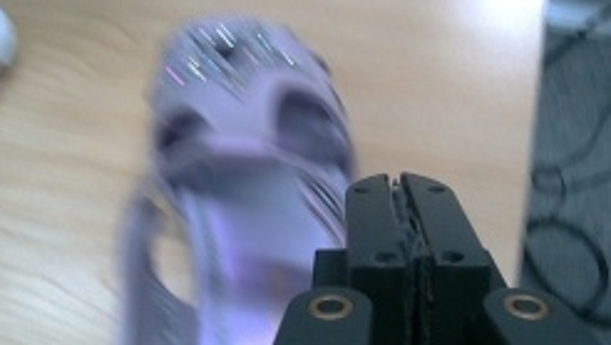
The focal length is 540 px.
Between the spot at pixel (418, 50) and the spot at pixel (70, 251), the nearer to the camera turns out to be the spot at pixel (70, 251).
The direct distance between the spot at pixel (545, 212) and the spot at pixel (120, 58) works out to 81.7 cm.
In this image, the depth of the spot at pixel (224, 11) is roughly 28.2 cm.
For the spot at pixel (545, 212) versus the spot at pixel (80, 167), closer to the camera is the spot at pixel (80, 167).
distance from the spot at pixel (418, 50) to the spot at pixel (224, 11) is roughly 10.2 cm
The spot at pixel (120, 58) lies at roughly 26.5 cm from the camera.
